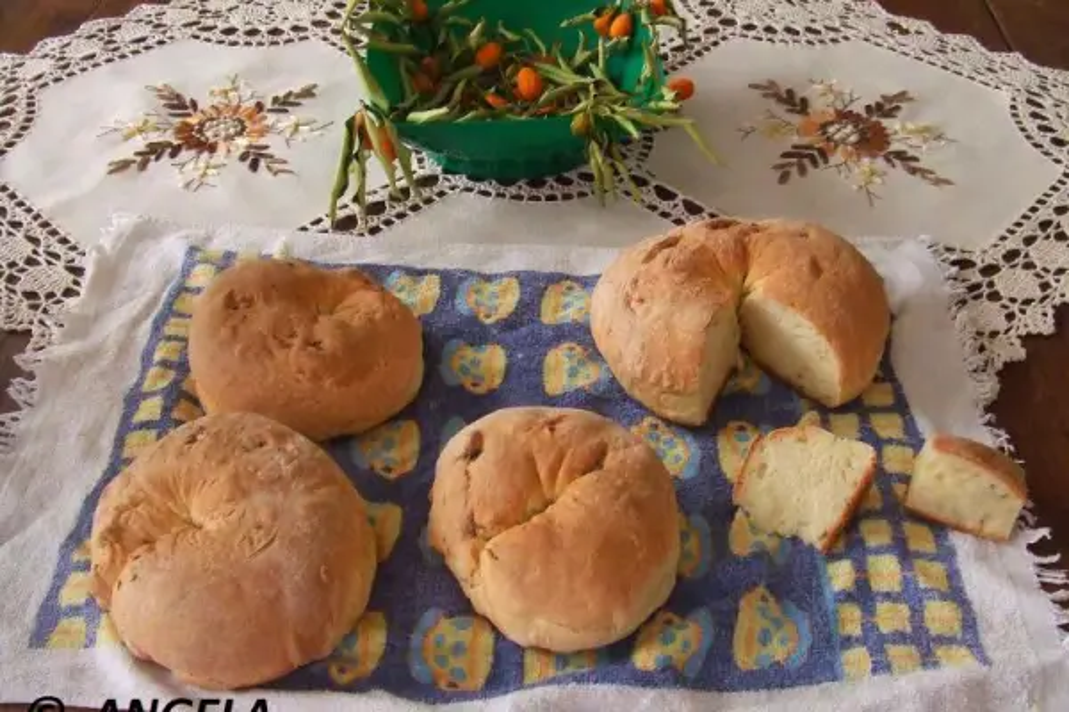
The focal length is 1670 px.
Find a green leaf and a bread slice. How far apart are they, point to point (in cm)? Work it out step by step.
Green leaf: pixel (342, 171), depth ≈ 108.9 cm
Bread slice: pixel (806, 483), depth ≈ 94.5 cm
Gap in the image plane ≈ 33.9 cm
Depth gap = 108.9 - 94.5 = 14.4 cm
Distance = √(gap in the image plane² + depth gap²) = √(33.9² + 14.4²) = 36.8 cm
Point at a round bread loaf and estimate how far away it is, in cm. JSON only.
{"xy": [740, 305], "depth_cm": 100.4}
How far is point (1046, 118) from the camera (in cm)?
121.7
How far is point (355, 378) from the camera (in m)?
0.961
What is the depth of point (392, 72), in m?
1.135
